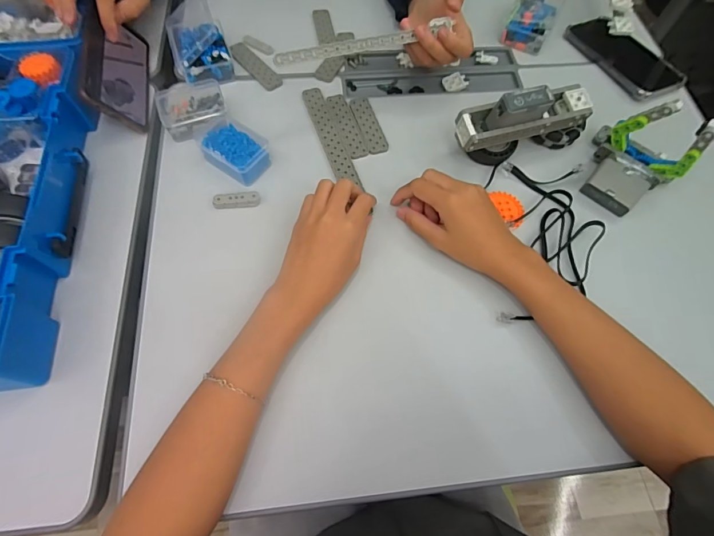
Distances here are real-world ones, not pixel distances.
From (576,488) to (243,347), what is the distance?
89.3 centimetres

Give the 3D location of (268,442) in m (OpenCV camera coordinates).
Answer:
(-0.077, 0.152, 0.343)

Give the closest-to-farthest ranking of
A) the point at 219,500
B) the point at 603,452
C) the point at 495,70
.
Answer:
the point at 219,500 → the point at 603,452 → the point at 495,70

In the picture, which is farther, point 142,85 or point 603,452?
point 142,85

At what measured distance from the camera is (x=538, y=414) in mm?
361

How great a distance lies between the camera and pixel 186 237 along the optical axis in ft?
1.391

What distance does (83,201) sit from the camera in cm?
42.0

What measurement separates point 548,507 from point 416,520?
60.5 cm

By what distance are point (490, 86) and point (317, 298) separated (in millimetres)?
391

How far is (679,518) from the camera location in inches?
11.73

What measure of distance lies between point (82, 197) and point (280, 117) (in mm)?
238

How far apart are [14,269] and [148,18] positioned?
17.03 inches

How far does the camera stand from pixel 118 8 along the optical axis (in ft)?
1.519

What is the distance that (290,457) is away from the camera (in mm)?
343

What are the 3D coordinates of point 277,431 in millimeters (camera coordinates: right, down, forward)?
(-70, 144, 348)

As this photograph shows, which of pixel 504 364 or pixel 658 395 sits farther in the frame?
pixel 504 364

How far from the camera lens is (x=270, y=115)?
493mm

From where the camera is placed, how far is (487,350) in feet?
1.255

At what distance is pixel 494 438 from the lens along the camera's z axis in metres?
0.356

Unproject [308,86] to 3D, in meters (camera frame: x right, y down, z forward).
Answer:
(-0.064, -0.236, 0.513)

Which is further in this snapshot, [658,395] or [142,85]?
[142,85]

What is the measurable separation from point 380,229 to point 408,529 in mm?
331

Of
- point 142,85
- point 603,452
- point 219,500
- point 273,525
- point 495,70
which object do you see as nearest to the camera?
point 219,500
